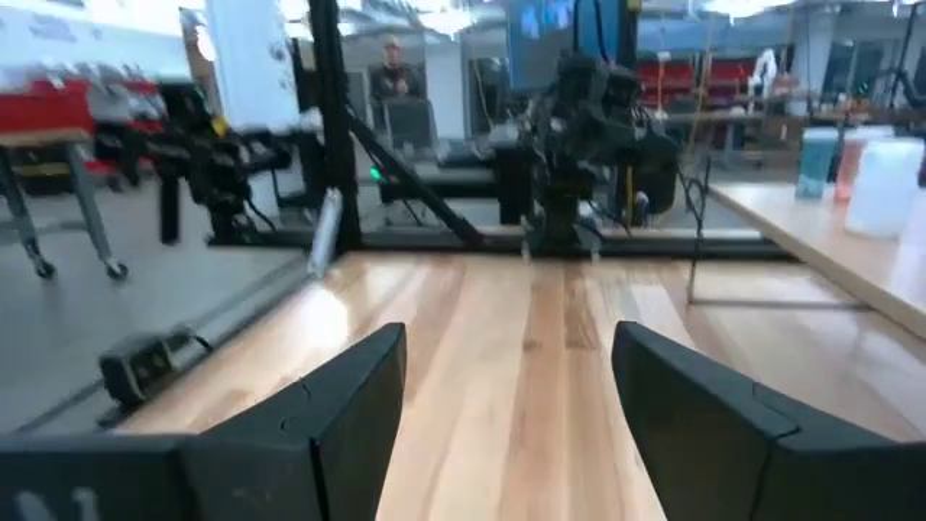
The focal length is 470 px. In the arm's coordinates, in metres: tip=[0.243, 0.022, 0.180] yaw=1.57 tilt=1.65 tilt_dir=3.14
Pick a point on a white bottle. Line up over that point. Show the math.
White bottle: pixel (886, 193)
Spot straight below the gripper: below the picture
Error right in the picture ≈ 0.276 m
Error up in the picture ≈ 0.222 m
Picture right, in the arm's axes = (cos(yaw), sin(yaw)) = (cos(1.57), sin(1.57)) = (0.001, 1.000)
Picture up, in the arm's axes = (-sin(yaw), cos(yaw)) = (-1.000, 0.001)
Move = error right × picture right + error up × picture up = 0.276 × (0.001, 1.000) + 0.222 × (-1.000, 0.001) = (-0.222, 0.276) m
New position = tip + move = (0.243, 0.022) + (-0.222, 0.276) = (0.021, 0.298) m
Length of the move = √((-0.222)² + 0.276²) = 0.354 m
Lined up before moving (within 0.02 m)? 0.354 ≥ 0.02, so no
